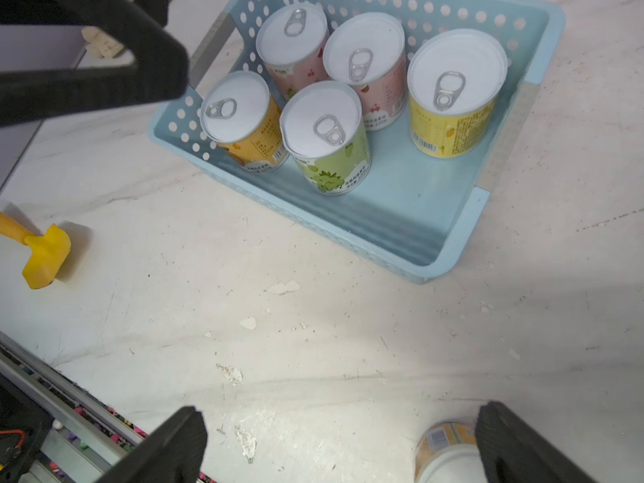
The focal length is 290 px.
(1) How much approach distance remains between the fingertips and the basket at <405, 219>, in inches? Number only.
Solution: 7.8
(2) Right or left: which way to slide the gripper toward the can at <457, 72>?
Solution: right
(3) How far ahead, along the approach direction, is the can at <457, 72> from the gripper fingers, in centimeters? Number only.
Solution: 20.8
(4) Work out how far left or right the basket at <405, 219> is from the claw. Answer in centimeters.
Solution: 6.1 to the right
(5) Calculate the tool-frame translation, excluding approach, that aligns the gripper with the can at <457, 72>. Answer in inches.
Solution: 3.7 to the right, 4.1 up
